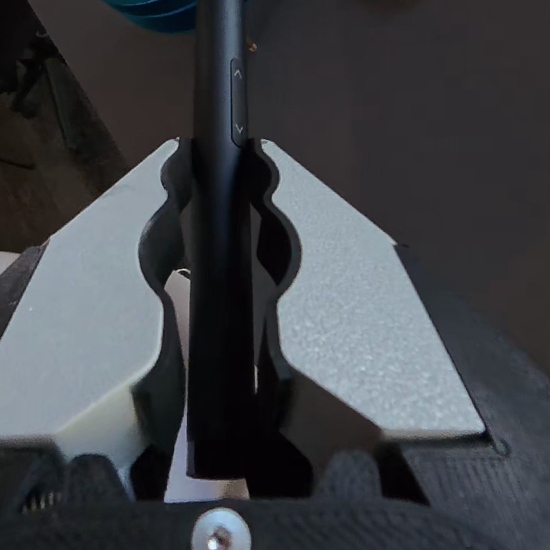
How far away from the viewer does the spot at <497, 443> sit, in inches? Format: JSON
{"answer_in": 2.8}
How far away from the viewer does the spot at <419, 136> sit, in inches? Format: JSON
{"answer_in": 8.5}
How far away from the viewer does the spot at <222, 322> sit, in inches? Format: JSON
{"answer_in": 5.2}
